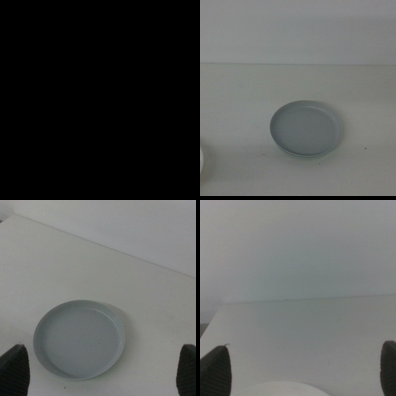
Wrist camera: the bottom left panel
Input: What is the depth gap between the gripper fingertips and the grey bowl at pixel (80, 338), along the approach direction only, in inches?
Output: 13.9 in
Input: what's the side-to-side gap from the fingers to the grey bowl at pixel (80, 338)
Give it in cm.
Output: left by 3.0 cm
